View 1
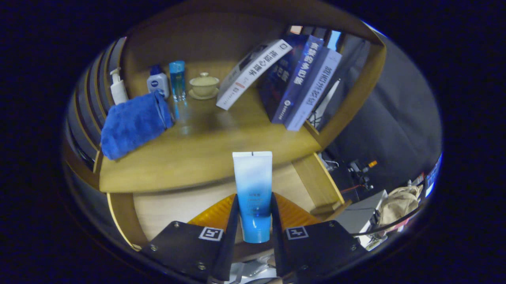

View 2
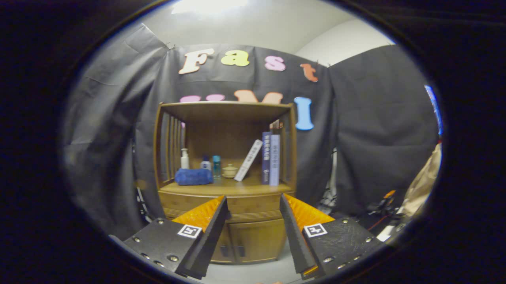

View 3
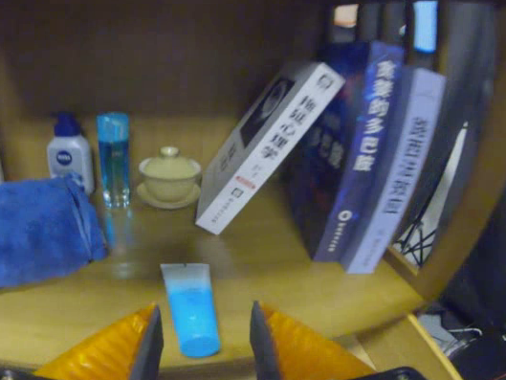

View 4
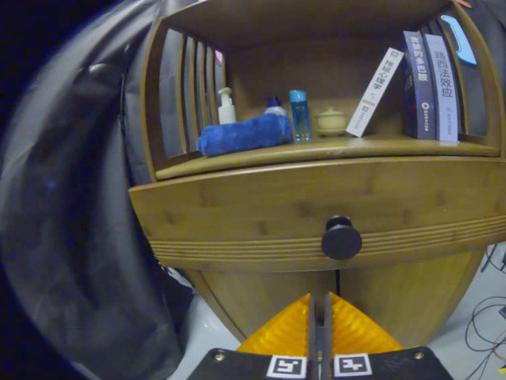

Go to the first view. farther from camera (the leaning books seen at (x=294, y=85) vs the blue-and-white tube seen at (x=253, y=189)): The leaning books
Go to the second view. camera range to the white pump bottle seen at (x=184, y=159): 0.68 meters
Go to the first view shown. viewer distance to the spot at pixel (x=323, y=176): 0.28 meters
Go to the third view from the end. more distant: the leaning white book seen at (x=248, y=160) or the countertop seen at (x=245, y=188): The leaning white book
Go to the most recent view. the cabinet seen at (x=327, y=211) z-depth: 0.21 meters
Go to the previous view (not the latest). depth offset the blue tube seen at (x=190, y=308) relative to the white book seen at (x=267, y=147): -0.09 meters
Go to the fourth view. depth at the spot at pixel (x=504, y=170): 0.13 meters
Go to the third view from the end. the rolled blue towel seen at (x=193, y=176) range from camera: 0.54 meters
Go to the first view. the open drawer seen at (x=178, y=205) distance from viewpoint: 0.24 meters
